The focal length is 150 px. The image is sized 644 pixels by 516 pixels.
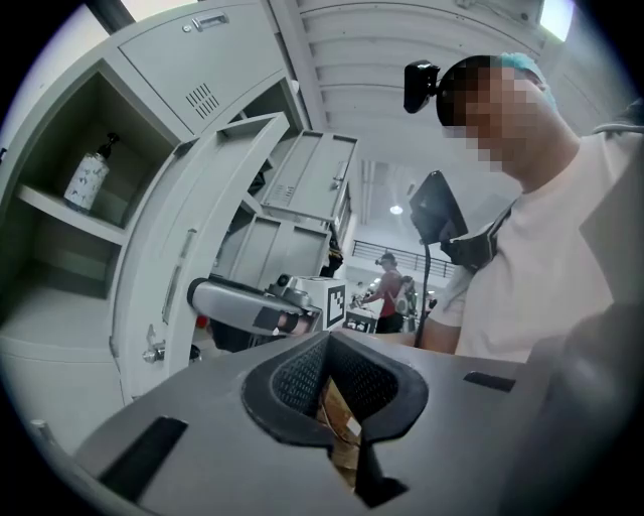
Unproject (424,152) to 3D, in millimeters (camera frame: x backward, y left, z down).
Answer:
(-1260, -1040, -1118)

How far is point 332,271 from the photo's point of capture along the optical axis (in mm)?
1868

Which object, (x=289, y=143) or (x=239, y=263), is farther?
(x=289, y=143)

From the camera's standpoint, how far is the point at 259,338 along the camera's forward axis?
0.158 m

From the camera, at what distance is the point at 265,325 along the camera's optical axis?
0.126m

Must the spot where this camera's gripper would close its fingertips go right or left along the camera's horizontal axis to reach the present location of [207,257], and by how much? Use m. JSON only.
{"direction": "left", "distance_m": 0.106}

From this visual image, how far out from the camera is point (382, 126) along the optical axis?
1236 millimetres

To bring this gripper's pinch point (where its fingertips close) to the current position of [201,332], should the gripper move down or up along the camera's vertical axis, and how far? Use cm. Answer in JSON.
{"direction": "down", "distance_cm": 18.6}

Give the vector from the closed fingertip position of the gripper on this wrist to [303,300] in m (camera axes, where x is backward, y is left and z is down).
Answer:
(-0.066, 0.035, -0.002)

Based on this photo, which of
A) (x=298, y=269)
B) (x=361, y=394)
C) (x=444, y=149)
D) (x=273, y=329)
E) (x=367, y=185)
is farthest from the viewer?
(x=367, y=185)

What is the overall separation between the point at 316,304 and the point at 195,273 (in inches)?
5.08

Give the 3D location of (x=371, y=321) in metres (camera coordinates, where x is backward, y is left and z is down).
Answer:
(-1.843, -0.592, 0.832)

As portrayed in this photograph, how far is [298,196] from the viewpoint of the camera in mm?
483

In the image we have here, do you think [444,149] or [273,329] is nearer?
[273,329]

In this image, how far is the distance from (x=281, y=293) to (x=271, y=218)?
33.5 cm

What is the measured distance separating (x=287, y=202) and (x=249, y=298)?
432 mm

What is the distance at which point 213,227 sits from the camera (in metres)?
0.110

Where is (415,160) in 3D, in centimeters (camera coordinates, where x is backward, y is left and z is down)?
(-135.5, -96.9, -105.9)

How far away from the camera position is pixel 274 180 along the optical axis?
0.499 metres

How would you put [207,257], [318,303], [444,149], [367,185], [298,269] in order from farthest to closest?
[367,185], [444,149], [298,269], [318,303], [207,257]

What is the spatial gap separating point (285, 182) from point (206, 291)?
0.511 meters

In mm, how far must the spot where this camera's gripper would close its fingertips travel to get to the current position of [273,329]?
64

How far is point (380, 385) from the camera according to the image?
0.058 metres

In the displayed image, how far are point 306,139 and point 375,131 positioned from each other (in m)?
1.284

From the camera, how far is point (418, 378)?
0.156 feet

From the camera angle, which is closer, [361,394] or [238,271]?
[361,394]

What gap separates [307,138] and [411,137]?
1.364 meters
